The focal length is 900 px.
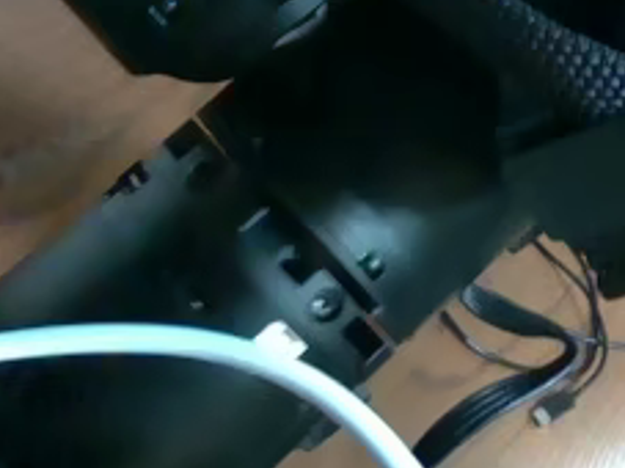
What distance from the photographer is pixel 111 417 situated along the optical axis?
0.144 metres

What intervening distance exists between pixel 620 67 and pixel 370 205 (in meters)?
0.050

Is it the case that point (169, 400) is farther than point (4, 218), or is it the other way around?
point (4, 218)

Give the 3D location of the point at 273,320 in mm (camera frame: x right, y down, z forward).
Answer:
(-5, 14, 146)

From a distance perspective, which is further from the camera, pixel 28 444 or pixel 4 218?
pixel 4 218

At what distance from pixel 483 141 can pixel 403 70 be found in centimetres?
1.7

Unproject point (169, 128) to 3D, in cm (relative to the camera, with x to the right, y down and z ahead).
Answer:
(-8.4, -6.5, 58.6)

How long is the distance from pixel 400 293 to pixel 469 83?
0.121 feet

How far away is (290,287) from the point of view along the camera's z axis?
0.477 feet

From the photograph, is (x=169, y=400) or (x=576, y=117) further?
(x=169, y=400)

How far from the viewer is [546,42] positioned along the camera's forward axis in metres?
0.113

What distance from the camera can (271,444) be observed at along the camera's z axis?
0.153m

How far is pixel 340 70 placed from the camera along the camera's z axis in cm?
14.6

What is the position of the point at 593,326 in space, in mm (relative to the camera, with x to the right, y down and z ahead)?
(233, 76, 717)

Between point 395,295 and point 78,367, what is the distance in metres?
0.050

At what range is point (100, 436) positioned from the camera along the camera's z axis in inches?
5.68

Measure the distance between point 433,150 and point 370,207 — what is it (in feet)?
0.045

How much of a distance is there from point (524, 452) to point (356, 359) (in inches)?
18.71

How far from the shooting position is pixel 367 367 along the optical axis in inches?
6.12

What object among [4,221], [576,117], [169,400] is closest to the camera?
[576,117]

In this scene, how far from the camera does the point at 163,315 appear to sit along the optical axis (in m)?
0.145

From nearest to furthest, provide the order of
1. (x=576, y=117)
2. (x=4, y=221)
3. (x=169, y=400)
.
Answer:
(x=576, y=117) → (x=169, y=400) → (x=4, y=221)

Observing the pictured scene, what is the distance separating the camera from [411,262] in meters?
0.149
